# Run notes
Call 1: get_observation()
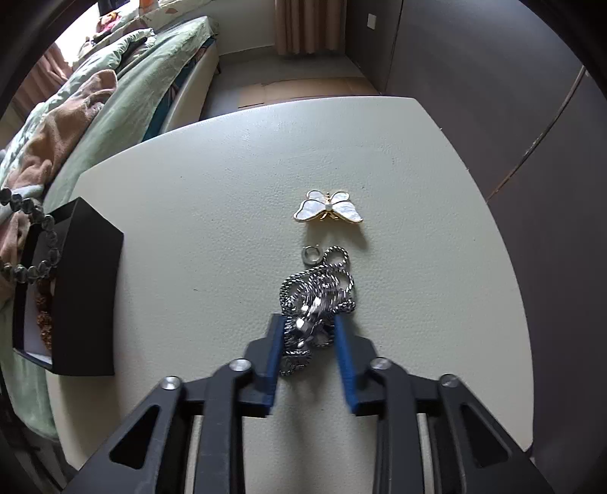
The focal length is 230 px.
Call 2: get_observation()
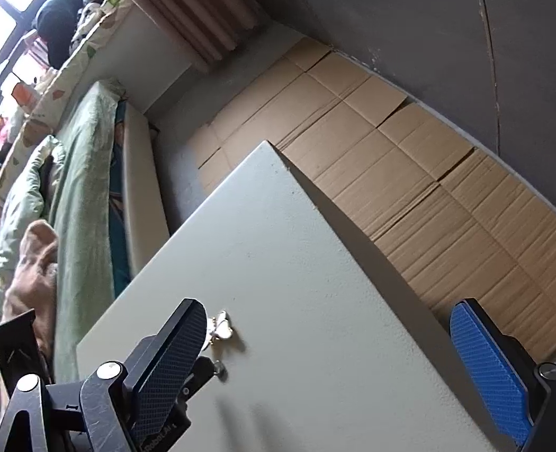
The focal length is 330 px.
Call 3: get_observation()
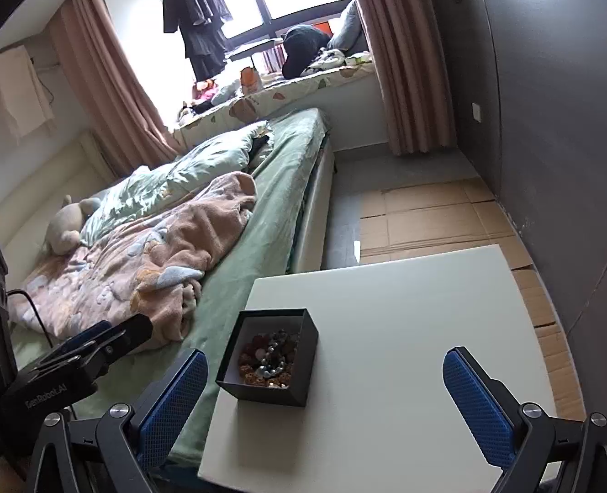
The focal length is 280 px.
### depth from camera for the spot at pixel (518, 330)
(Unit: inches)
~10.3 inches.

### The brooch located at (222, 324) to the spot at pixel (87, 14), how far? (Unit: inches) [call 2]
~73.1 inches.

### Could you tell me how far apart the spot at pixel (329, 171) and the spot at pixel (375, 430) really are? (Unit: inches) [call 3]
~51.5 inches.

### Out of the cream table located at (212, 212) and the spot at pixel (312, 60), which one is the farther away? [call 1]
The spot at pixel (312, 60).

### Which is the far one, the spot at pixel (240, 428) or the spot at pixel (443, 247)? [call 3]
The spot at pixel (443, 247).

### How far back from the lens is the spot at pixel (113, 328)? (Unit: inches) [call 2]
~14.6 inches.

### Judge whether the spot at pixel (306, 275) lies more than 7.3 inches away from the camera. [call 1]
No.

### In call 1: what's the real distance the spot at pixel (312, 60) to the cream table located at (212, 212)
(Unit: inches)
~59.1 inches.

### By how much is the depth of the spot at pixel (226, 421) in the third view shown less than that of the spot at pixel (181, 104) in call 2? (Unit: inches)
49.6 inches.

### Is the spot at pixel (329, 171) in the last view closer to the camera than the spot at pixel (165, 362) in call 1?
No.

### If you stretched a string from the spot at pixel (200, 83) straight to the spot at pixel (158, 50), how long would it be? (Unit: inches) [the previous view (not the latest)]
~11.7 inches.

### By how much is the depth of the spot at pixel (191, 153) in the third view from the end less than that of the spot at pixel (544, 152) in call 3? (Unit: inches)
15.5 inches.

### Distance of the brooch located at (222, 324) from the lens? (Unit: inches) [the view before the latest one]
~10.3 inches.

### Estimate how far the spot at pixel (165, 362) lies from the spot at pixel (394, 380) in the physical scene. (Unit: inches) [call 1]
~5.2 inches.

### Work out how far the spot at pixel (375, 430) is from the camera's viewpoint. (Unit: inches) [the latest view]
~9.9 inches.

